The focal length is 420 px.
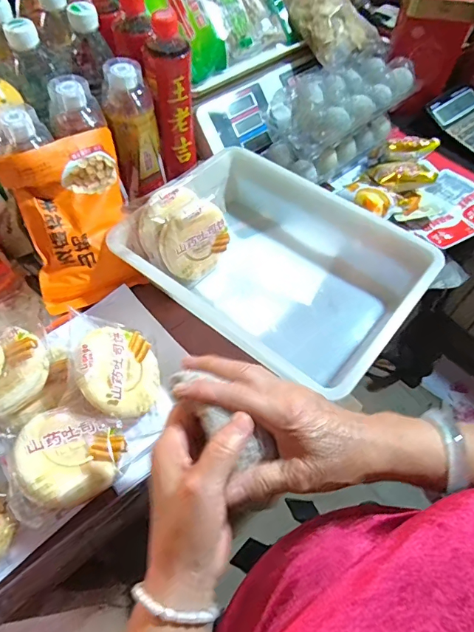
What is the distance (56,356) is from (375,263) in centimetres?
40.3

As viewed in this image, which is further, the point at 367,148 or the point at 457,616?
the point at 367,148

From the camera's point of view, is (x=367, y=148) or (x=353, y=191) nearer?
(x=353, y=191)

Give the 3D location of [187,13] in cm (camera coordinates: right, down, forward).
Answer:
(-7.2, -44.1, 62.0)

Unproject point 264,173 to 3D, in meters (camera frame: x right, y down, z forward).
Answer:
(0.039, -0.200, 0.599)

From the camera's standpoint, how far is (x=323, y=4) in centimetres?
69.9

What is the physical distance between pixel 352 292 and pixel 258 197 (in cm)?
20.0

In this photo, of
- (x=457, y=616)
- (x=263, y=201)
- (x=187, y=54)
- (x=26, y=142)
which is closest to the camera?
(x=457, y=616)

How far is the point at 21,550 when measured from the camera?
39.7 cm

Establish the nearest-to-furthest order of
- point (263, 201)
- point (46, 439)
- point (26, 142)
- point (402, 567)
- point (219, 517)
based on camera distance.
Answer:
point (402, 567) → point (219, 517) → point (46, 439) → point (26, 142) → point (263, 201)

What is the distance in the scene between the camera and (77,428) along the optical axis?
410 mm

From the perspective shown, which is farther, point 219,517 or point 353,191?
point 353,191

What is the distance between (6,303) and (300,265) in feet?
1.26

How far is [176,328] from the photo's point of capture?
52.6cm

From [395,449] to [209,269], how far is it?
329 millimetres

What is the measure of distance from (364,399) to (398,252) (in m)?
0.96

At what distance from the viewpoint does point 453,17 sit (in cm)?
66.8

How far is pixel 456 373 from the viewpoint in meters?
1.32

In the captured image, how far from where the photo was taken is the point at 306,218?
58.8 cm

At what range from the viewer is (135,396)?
0.43 meters

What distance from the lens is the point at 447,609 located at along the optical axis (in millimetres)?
183

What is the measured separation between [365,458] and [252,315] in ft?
0.88

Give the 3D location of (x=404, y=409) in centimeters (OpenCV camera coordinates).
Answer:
(55.1, 30.7, 139.4)
